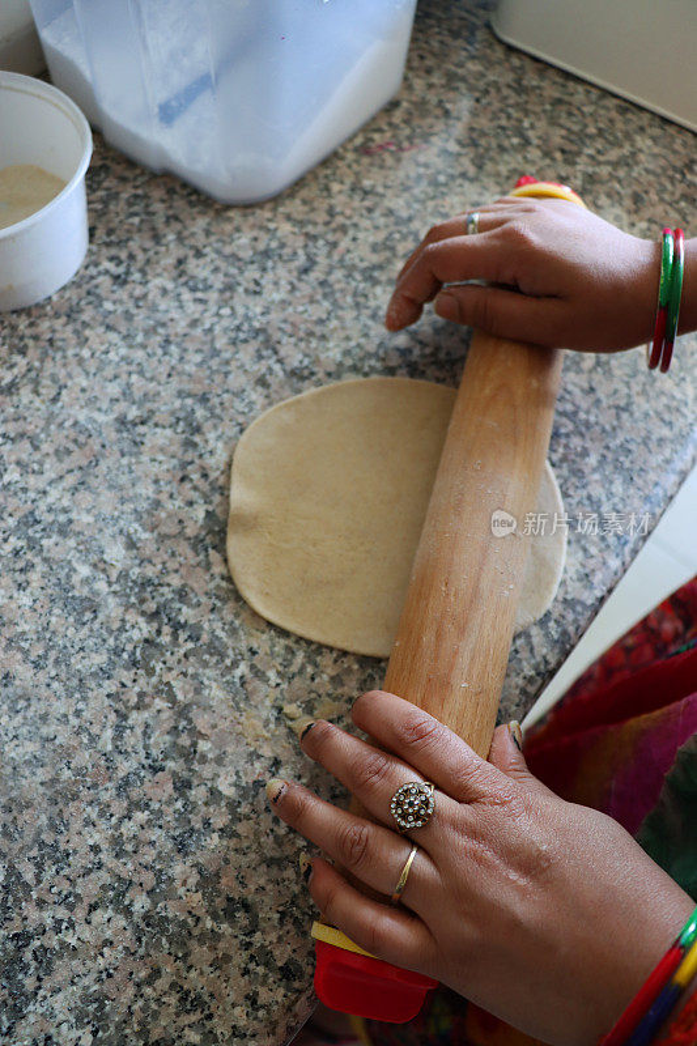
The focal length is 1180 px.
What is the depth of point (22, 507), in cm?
55.1
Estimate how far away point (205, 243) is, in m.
0.65
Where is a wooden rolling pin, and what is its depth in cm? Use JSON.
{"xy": [463, 596], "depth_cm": 49.4}
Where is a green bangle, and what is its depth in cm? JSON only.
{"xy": [675, 285], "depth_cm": 54.7}
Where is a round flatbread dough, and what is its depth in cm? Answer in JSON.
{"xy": [353, 511], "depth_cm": 55.6}
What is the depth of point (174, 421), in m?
0.58
